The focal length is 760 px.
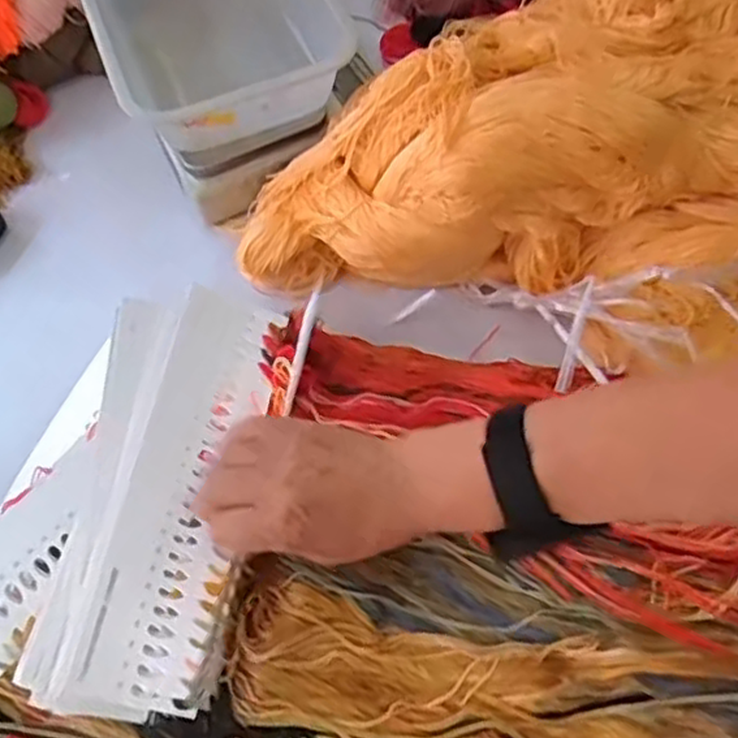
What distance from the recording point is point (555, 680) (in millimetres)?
450

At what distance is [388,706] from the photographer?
0.456m

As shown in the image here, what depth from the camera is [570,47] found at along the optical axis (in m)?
0.631

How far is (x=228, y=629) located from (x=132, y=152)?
0.478m

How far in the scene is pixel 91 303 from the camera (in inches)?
26.68

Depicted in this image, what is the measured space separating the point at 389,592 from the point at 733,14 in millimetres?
632

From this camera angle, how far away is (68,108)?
0.776 m

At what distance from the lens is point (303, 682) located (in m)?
0.457

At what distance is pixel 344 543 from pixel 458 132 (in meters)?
0.300

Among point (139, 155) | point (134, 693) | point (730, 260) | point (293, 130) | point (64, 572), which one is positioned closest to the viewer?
point (134, 693)

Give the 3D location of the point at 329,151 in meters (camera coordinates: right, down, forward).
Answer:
(-0.032, -0.176, 0.597)

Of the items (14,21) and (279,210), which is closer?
(279,210)

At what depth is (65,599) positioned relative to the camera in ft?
1.566

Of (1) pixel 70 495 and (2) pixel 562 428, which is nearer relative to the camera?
(2) pixel 562 428

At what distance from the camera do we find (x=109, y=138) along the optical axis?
2.421ft

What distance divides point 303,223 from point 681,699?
0.412 metres

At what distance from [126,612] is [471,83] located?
437 mm

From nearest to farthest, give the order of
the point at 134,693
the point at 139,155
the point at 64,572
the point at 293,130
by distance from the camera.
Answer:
the point at 134,693, the point at 64,572, the point at 293,130, the point at 139,155

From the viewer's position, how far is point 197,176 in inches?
25.63

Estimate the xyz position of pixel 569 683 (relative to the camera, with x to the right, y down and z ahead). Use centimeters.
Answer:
(11.3, 17.7, 45.0)

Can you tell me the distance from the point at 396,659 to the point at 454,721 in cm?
4.7

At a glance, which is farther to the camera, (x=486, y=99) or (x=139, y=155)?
(x=139, y=155)

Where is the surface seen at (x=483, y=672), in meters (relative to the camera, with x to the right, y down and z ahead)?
(0.065, 0.172, 0.453)
